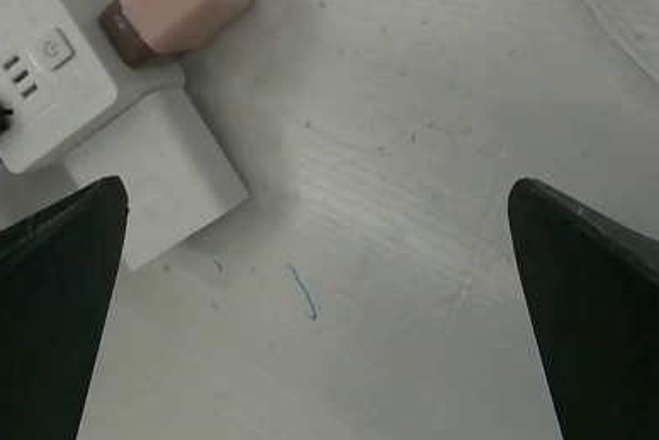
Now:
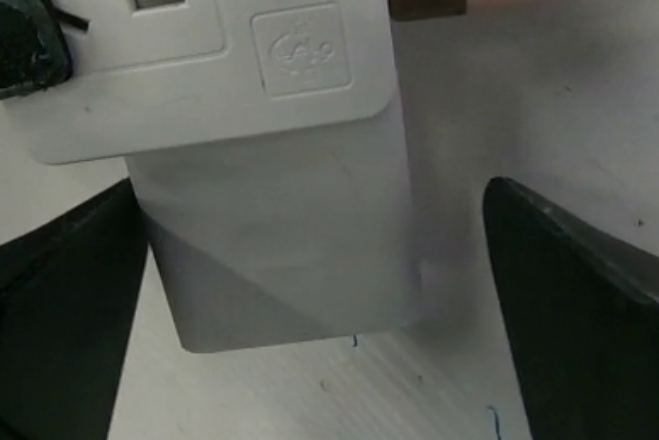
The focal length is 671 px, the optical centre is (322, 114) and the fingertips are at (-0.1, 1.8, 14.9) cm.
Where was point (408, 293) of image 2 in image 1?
[215, 194]
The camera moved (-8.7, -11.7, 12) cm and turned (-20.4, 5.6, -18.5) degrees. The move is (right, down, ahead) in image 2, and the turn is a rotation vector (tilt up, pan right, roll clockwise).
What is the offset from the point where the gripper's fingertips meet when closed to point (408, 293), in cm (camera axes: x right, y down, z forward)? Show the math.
Match in image 1: (215, 194)
Lens distortion: small
Without the rotation = (215, 194) rotated by (20.4, -5.6, 18.5) degrees = (161, -97)
Disparity in y = -97 - 293 = -390 px
Pixels from centre = -97 - 114 = -211 px
Depth = (focal length × move down - pixels from centre × move ahead) / disparity = (671 × (-11.7) - (-211) × 12) / (-390) = (-7850.7 - (-2532)) / (-390) = -5318.7 / (-390) = 13.6 cm
Right of the camera = (x - centre x) × depth / focal length = (408 - 322) × 13.6 / 671 = 1.7 cm
Down from the camera = (y - centre y) × depth / focal length = (293 - 114) × 13.6 / 671 = 3.6 cm
From the fingertips = (right, down, depth) - fingertips = (1.7, 3.6, 13.6) - (-0.1, 1.8, 14.9) = (1.8, 1.8, -1.3) cm
If I closed now, would that point be between the fingertips? yes
